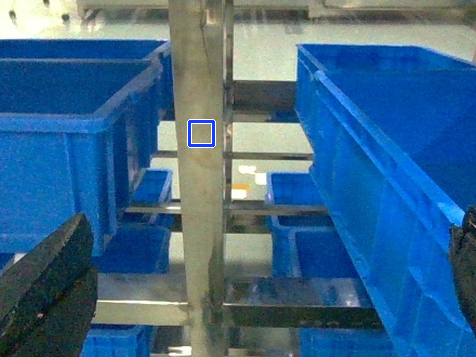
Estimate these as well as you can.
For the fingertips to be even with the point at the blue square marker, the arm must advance 0.222 m.
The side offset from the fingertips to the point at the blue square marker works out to 0.036 m to the left.
